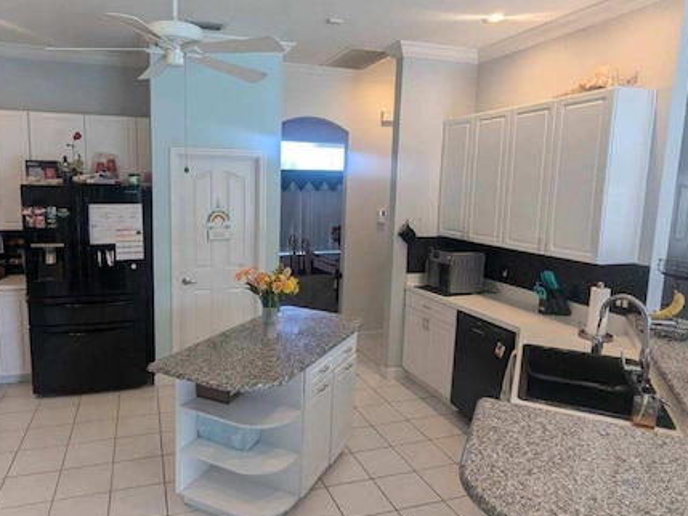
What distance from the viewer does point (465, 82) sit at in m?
4.32

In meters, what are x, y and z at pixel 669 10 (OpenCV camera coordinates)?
(1.78, -1.37, 2.87)

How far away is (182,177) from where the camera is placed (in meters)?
3.88

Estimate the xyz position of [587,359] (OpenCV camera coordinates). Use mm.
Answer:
(1226, 518, 2632)

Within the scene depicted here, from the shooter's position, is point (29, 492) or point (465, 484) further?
point (29, 492)

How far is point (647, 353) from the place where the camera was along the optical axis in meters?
2.25

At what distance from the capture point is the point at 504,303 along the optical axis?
3891 millimetres

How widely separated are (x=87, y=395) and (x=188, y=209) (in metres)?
1.77

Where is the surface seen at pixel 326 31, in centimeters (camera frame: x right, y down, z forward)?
(-15, -174, 366)

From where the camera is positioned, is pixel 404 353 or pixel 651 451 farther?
pixel 404 353

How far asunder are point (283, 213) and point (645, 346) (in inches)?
238

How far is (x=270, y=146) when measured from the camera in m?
4.11

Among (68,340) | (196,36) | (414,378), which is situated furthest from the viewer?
(414,378)

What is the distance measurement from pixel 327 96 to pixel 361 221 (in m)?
1.39

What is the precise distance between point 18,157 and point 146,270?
1.48m

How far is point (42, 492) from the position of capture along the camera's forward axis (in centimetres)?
256

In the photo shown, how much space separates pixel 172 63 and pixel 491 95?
9.28 ft

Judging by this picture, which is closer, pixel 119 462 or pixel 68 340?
pixel 119 462

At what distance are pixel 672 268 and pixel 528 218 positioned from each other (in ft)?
11.5

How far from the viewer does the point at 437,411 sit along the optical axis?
12.9ft

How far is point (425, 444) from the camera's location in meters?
3.41

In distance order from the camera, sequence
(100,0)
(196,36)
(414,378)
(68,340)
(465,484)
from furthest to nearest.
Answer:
(414,378), (68,340), (100,0), (196,36), (465,484)

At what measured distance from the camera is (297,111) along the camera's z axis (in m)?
4.95
